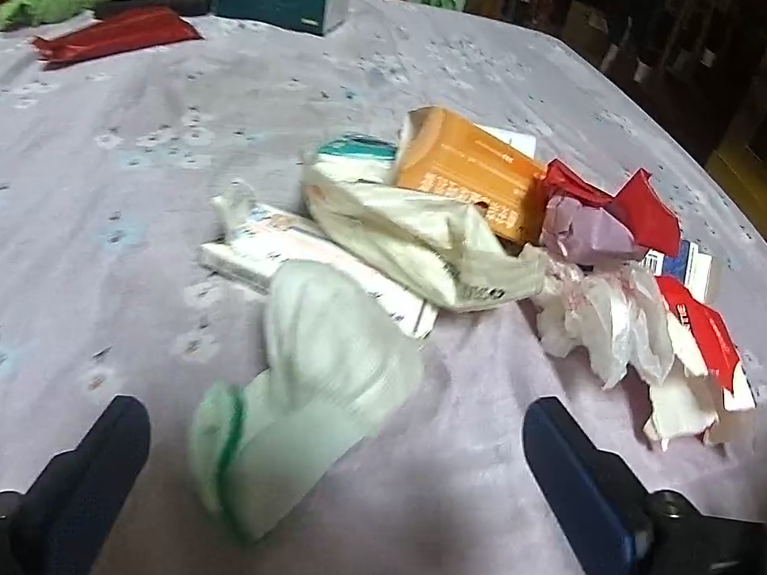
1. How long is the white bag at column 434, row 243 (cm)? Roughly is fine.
I'd say 11 centimetres.
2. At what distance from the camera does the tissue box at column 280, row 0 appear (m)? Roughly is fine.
It's 0.50 metres away.
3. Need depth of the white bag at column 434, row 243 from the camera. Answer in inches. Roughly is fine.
Estimated at 8 inches.
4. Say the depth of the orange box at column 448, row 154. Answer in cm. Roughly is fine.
Roughly 23 centimetres from the viewpoint.
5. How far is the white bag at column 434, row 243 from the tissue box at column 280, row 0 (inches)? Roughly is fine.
Straight line: 17 inches.
